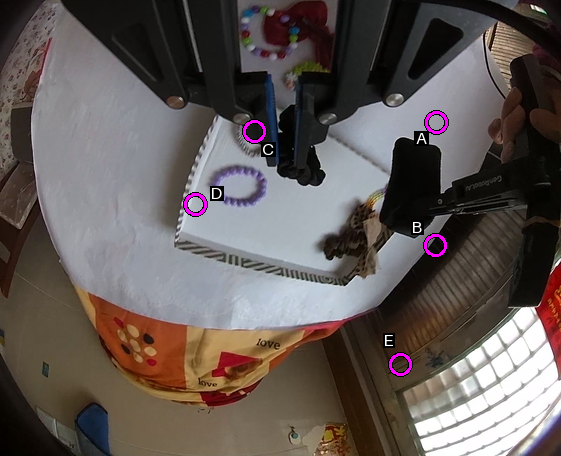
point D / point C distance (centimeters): 22.8
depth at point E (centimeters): 48.8
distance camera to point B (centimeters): 54.1
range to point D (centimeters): 28.1
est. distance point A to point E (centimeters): 66.5
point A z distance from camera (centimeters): 27.5
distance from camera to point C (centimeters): 8.6
